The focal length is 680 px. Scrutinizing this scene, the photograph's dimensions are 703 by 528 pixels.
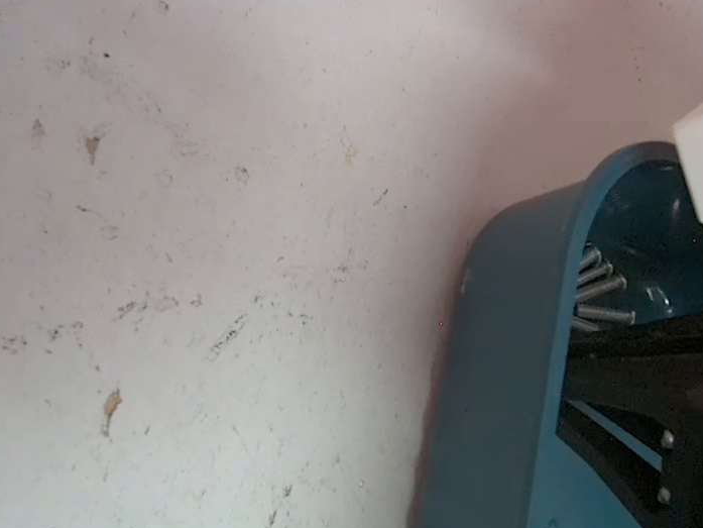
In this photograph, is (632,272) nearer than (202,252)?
No

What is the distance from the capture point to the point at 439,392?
23.3cm

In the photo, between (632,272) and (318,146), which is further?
(632,272)

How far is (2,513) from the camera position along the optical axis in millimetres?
165

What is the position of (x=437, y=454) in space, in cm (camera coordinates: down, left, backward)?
(6.0, -3.0, -22.2)

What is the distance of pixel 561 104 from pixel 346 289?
0.127 meters

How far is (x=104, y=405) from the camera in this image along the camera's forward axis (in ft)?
0.584

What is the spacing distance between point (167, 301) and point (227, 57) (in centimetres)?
6.8

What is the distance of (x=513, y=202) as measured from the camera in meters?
0.258

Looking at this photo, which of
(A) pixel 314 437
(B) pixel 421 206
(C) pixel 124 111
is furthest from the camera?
(B) pixel 421 206

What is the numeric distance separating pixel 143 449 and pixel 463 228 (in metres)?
0.128

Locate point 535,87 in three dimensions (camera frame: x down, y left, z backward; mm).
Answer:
(-66, -75, -268)

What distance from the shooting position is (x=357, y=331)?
0.218 m

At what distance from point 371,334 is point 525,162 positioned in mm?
96

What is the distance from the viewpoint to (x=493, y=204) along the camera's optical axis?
0.827ft

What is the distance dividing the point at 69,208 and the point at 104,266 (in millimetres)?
16

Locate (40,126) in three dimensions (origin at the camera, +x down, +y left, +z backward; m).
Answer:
(-0.031, 0.075, -0.175)

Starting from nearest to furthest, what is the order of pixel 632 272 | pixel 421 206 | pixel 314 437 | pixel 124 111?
1. pixel 124 111
2. pixel 314 437
3. pixel 421 206
4. pixel 632 272

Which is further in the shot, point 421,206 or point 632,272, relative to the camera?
point 632,272

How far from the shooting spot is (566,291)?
18.6 centimetres

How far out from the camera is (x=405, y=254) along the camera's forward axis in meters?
0.230

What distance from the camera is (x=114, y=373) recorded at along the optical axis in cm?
18.0

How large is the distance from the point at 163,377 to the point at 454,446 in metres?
0.092
